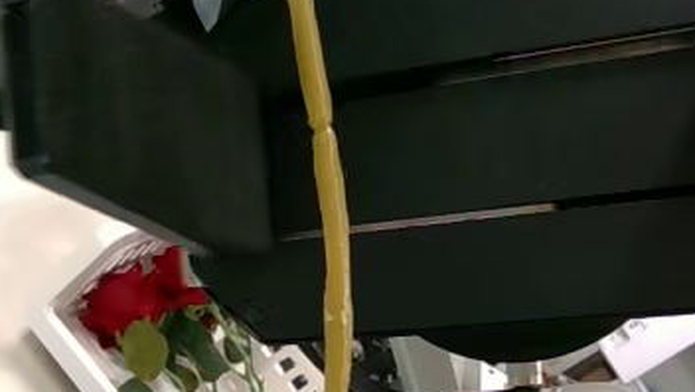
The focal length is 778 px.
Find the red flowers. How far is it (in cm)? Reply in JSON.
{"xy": [137, 301], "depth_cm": 70.6}
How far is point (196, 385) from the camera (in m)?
0.796
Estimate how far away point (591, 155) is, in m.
0.125
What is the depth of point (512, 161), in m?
0.128
